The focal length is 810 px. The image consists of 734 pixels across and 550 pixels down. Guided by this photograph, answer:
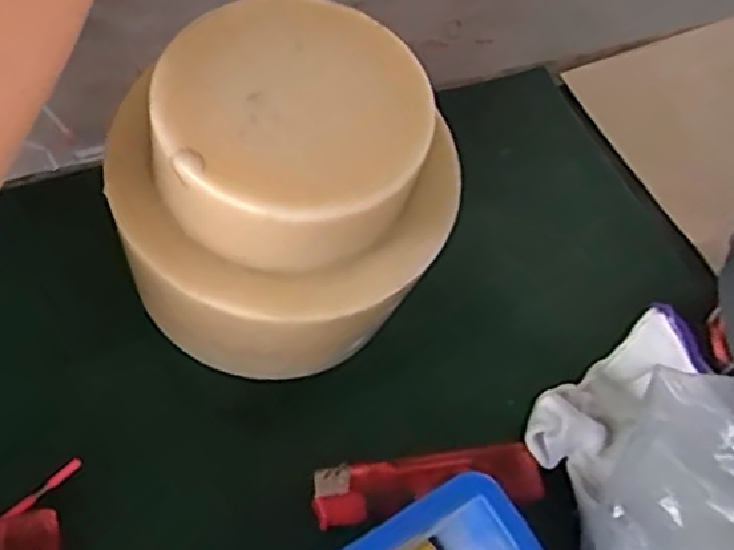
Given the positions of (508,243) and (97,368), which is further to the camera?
(508,243)

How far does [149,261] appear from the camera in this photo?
0.240m

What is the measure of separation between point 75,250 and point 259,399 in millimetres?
103

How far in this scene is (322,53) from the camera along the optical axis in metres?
0.245

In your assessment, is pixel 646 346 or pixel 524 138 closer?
pixel 646 346

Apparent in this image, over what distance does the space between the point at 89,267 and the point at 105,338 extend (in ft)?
0.100

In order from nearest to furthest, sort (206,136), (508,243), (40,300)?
(206,136)
(40,300)
(508,243)

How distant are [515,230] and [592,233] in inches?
1.44

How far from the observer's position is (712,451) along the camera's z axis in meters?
0.255

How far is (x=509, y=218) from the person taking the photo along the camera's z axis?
40.1 cm

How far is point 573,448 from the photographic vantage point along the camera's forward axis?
1.038 feet

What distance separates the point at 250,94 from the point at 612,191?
0.239 m

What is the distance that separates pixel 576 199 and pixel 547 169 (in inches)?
0.81

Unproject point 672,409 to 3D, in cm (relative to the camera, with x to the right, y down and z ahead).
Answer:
(8.5, 3.8, 25.9)

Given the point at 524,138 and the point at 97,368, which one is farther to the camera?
the point at 524,138

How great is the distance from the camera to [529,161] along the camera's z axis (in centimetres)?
42.1

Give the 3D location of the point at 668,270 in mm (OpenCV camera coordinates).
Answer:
(131, -4, 399)

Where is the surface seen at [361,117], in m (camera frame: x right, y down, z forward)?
(-0.002, -0.046, 0.238)

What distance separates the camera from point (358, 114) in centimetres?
23.8

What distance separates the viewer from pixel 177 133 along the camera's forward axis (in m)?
0.221

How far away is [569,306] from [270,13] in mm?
198

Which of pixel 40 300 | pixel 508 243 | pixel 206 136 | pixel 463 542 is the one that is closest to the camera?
pixel 206 136

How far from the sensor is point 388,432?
1.169 feet
